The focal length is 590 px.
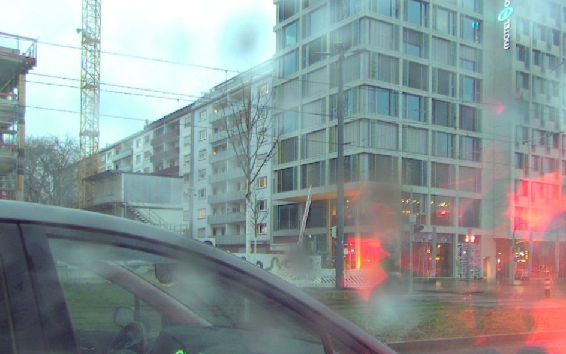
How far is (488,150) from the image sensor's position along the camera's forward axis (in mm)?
68847

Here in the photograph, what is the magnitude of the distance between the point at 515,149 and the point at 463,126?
279 inches

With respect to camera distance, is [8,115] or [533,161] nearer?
[8,115]

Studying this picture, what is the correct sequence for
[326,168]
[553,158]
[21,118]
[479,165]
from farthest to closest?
[553,158]
[479,165]
[326,168]
[21,118]

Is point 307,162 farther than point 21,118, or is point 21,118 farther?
point 307,162

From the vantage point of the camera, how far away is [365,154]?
5780cm

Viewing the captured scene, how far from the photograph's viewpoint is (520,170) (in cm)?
6868

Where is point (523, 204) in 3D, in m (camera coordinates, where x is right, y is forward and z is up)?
(25.78, 68.60, -3.14)

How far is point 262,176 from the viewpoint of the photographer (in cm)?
7766

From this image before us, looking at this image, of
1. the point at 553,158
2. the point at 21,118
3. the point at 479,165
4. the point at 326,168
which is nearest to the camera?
the point at 21,118

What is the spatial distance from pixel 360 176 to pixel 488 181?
1882cm

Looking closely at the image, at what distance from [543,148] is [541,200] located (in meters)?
5.66

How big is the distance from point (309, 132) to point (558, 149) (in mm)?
30451

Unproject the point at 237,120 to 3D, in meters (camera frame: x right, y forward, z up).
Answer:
(-0.94, 11.83, 1.05)

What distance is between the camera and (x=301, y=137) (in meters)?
64.5

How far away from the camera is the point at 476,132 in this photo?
67883 mm

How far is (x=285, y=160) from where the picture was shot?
218ft

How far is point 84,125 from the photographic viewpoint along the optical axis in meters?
65.8

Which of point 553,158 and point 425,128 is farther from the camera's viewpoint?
point 553,158

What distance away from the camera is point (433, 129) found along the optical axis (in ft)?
209

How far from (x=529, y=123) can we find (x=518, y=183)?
6316mm

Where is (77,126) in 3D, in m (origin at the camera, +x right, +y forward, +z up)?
(-23.20, 65.10, 5.49)

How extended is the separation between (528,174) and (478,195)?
6528mm
